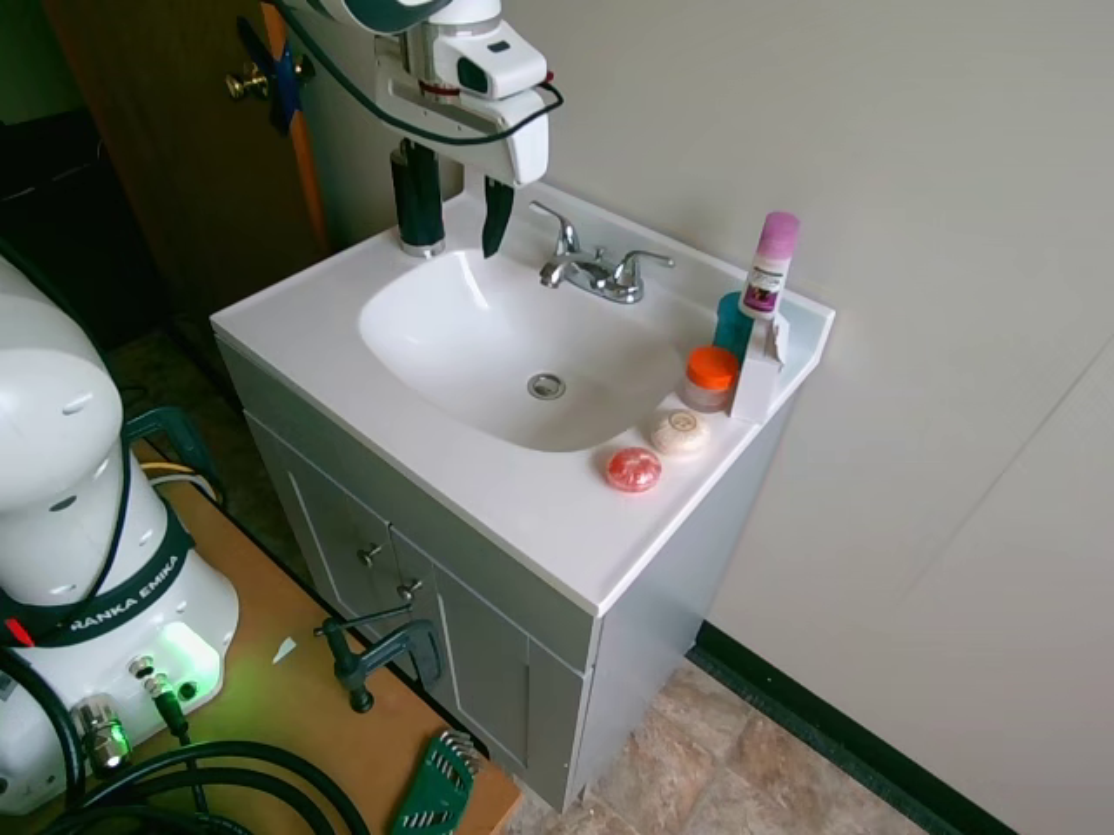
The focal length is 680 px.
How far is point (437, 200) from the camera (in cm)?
72.5
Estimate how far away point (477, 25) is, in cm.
54.9
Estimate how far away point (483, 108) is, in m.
0.58
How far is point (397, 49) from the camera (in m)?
0.62
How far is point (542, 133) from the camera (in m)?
0.59
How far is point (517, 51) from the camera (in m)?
0.56
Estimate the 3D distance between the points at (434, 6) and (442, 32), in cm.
4.8
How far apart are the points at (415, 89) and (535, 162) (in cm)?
13.9
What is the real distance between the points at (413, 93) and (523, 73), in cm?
13.4
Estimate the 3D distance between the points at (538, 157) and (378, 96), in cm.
18.9
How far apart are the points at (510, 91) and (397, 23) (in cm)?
10.3
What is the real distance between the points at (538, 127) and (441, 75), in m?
0.09
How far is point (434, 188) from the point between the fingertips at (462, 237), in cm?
5.6
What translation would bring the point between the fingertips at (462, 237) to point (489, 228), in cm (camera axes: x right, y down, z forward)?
3.5, 0.6, -5.5
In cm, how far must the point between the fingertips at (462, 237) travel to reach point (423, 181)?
6.6
